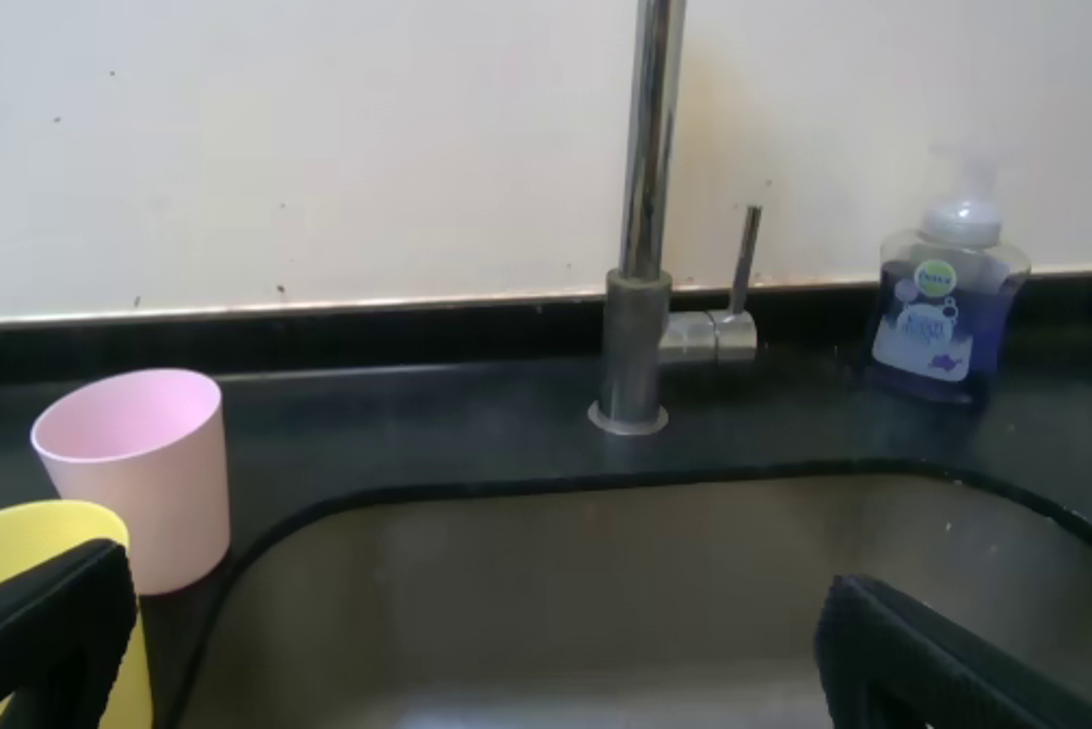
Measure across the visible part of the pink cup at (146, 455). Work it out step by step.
Actual span ≈ 10.0 cm
Opposite edges: (105, 379), (208, 569)
Span in pixels = √((208 - 105)² + (569 - 379)²) = 216 px
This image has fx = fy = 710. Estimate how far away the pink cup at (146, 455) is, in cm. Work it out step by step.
Depth = focal length × actual span / span in pixels = 710 × 10.0 / 216 = 32.9 cm
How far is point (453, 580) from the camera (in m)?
0.40
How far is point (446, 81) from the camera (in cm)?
44.1
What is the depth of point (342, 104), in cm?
44.3
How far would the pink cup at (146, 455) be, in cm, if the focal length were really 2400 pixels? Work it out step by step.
Depth = focal length × actual span / span in pixels = 2400 × 10.0 / 216 = 111.1 cm
